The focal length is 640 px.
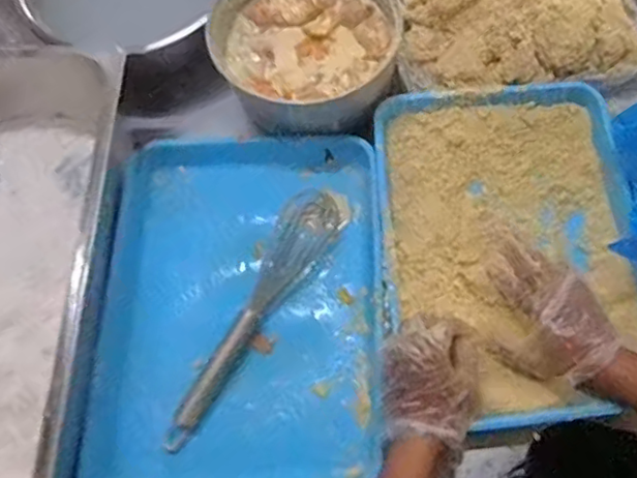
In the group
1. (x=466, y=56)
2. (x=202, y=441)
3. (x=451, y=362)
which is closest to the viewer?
(x=451, y=362)

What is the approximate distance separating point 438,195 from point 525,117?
16.0cm

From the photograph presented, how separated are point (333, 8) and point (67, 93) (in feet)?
1.360

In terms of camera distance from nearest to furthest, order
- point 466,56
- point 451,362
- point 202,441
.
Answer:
point 451,362 < point 202,441 < point 466,56

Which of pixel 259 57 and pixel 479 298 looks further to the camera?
pixel 259 57

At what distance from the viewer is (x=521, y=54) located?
77.7cm

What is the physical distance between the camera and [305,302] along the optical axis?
0.768 m

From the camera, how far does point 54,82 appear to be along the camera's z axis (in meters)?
0.957

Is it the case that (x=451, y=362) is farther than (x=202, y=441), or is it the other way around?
(x=202, y=441)

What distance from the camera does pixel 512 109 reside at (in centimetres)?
79.6

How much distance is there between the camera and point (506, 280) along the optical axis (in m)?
0.710

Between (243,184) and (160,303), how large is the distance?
0.173 meters

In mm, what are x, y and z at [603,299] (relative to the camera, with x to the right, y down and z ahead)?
(326, 70, 698)

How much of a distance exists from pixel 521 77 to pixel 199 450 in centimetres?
57.7

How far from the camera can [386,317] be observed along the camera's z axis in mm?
711

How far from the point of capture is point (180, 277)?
32.51 inches

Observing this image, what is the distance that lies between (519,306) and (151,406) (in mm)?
410

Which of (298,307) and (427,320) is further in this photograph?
(298,307)

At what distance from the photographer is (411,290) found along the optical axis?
723 mm

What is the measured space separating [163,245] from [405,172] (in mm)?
308

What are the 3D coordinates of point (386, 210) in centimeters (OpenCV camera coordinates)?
(8.3, -3.5, 75.5)

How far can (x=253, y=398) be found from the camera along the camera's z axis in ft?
2.394

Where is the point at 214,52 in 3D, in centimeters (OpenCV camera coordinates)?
(-12.0, -22.2, 76.2)
